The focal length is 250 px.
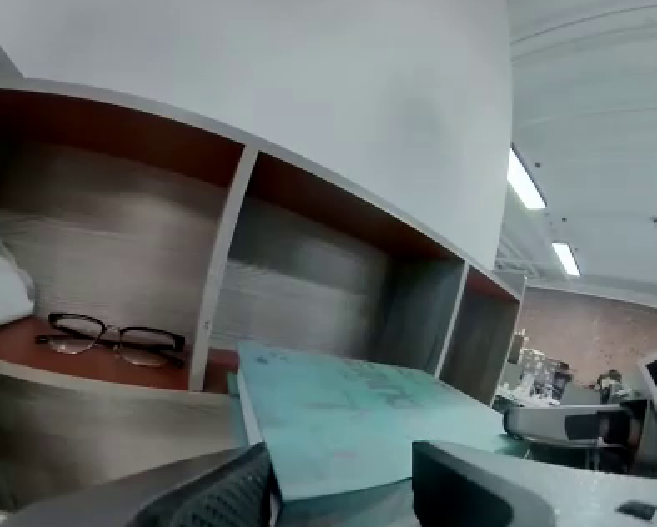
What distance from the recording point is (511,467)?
0.175ft

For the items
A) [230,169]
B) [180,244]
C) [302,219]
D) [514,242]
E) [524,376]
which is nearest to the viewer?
[230,169]

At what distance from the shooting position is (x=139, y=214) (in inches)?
10.19

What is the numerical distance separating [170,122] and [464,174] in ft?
1.88

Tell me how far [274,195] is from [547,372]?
2820 millimetres

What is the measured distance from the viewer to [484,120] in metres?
0.60

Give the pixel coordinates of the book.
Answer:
(351, 417)

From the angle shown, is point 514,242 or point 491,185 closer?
point 491,185

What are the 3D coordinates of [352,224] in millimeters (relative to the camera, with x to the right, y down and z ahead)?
(32, -53, 340)

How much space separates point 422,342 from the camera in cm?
35.3

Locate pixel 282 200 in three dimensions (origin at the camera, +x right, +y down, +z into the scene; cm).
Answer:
(-5.6, -7.8, 31.4)

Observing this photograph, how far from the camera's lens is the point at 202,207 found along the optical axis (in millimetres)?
295

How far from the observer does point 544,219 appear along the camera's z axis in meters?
2.77

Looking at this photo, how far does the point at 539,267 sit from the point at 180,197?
18.615 feet

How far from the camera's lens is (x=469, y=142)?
21.82 inches

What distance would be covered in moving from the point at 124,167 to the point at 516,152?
208.2cm

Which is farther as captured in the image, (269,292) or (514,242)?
(514,242)

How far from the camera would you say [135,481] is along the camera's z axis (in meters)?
0.06
